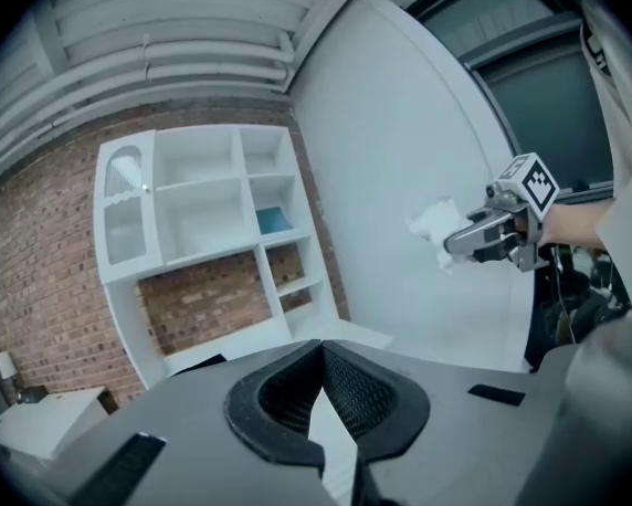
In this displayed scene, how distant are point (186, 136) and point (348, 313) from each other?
160.2 cm

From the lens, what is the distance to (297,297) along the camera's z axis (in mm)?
1117

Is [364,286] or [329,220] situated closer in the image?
[364,286]

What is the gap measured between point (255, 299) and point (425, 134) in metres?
1.274

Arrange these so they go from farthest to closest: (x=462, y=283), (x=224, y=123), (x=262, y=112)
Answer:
(x=262, y=112) > (x=224, y=123) > (x=462, y=283)

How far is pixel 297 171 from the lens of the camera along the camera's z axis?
87.4 cm

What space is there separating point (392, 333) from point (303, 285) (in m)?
0.740

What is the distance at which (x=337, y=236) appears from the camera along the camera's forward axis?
49.34 inches

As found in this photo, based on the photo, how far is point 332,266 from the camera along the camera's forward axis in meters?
1.288

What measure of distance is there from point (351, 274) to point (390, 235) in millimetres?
444

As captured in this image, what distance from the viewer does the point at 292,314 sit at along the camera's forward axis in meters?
1.000

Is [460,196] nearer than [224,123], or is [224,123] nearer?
[460,196]

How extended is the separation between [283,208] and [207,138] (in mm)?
602

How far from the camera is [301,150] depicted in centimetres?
125.4

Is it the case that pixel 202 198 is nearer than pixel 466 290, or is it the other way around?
pixel 466 290

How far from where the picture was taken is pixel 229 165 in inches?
35.87

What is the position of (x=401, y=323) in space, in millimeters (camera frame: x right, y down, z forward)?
(551, 451, 952)

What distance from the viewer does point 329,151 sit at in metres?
1.090

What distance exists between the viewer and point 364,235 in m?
1.050

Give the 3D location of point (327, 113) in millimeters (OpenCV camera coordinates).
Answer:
(79, -1003, 998)

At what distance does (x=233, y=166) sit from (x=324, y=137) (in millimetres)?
683

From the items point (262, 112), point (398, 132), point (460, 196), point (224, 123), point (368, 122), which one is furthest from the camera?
point (262, 112)

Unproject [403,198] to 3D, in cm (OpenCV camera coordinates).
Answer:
(44.9, -28.5, 77.9)
